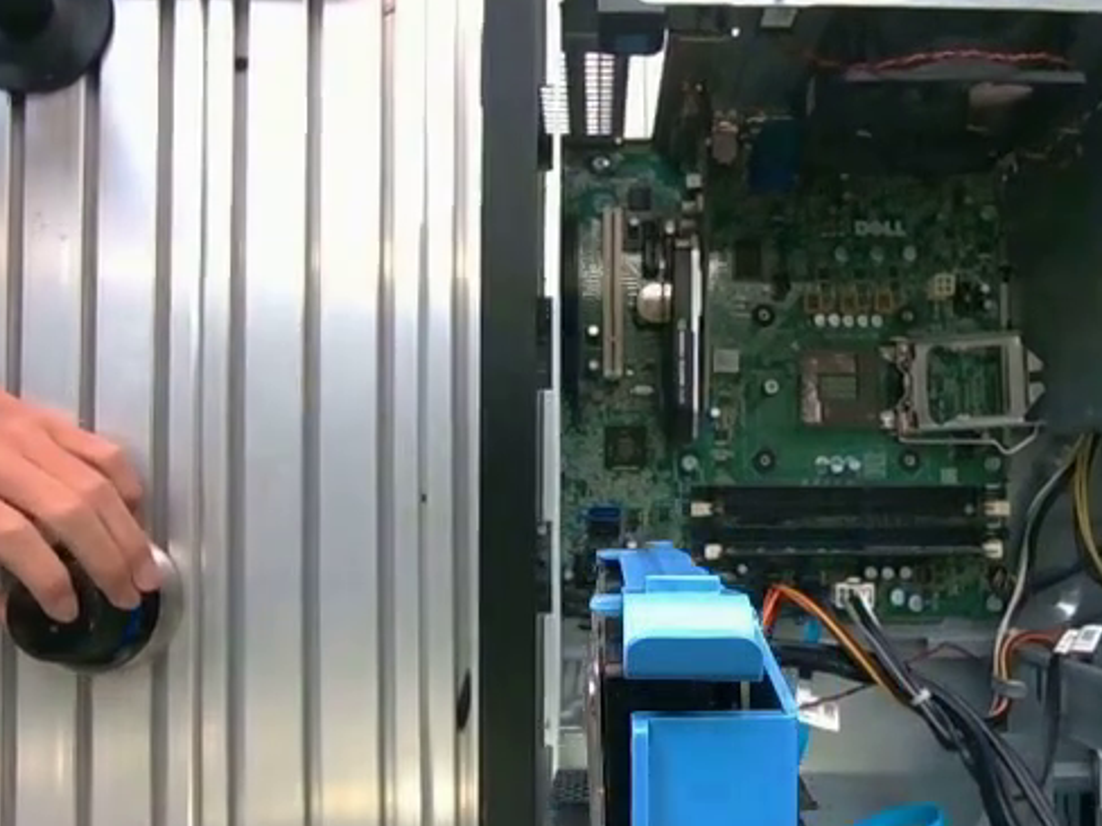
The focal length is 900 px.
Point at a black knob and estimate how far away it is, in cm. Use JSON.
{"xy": [91, 619], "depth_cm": 41.8}
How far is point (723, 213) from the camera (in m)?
0.464
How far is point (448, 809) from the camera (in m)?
0.468
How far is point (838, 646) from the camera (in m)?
0.414
